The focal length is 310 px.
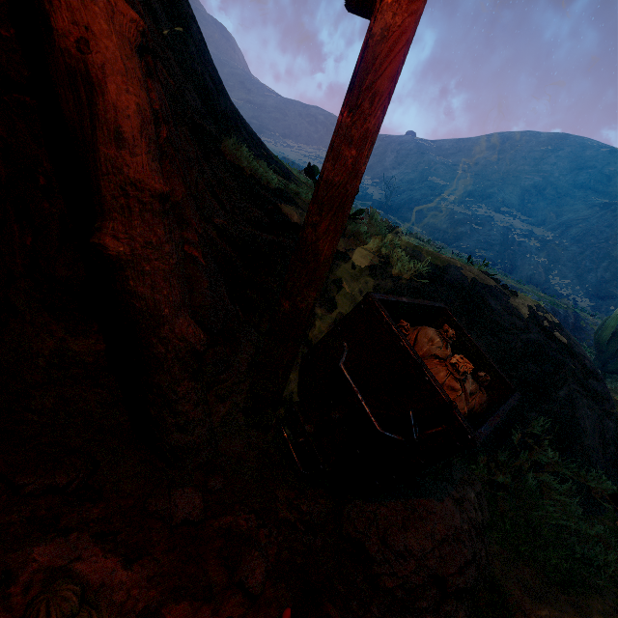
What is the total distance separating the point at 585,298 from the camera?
3541cm

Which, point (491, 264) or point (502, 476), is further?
point (491, 264)

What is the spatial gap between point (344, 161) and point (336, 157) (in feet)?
0.17

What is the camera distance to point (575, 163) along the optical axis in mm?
64500

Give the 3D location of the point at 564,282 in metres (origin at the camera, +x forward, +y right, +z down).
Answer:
(38.34, 31.69, -3.30)

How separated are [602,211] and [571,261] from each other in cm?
1651

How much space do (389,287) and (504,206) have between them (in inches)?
2643

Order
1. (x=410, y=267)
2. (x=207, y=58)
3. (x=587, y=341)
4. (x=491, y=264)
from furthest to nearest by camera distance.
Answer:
(x=491, y=264) > (x=587, y=341) > (x=207, y=58) > (x=410, y=267)

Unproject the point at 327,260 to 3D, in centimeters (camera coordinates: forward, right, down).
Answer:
(202, 12, -32)

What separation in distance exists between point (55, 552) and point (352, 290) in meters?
3.08

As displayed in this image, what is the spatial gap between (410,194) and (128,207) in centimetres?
6496

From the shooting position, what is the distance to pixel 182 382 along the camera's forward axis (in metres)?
1.85

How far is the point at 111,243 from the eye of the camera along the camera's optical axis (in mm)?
1561

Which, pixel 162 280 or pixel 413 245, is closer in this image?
pixel 162 280

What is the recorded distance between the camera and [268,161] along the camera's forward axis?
657 centimetres

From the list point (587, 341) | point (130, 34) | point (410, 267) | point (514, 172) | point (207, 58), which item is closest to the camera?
point (130, 34)

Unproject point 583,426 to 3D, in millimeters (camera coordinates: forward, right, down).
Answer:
(4215, 3747, 1600)

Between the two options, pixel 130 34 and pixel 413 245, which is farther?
pixel 413 245

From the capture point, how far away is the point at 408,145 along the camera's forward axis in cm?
7831

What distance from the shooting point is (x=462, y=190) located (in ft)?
198

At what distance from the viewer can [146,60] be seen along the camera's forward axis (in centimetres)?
187

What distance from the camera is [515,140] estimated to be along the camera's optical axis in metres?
76.3

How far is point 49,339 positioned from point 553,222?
67.0 m
